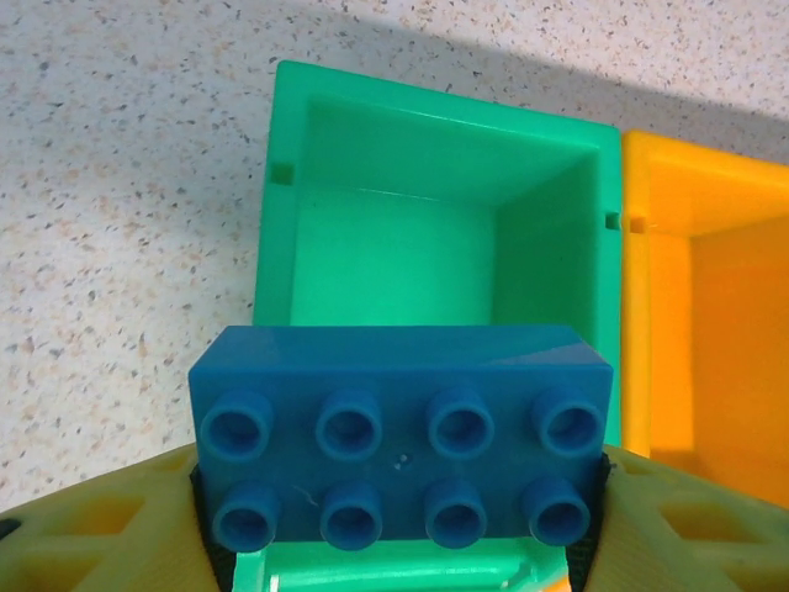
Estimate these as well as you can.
What's the actual width across the blue lego located at 347,437? Round it.
Answer: about 0.04 metres
How far off is the blue lego located at 347,437 from whoever took this picture? Round it.
Answer: about 0.07 metres
I need the length of the blue lego located at 347,437. Round it.
Answer: about 0.06 metres
Need depth of the green container located at 421,206 from the camera. Round it.
Answer: about 0.23 metres
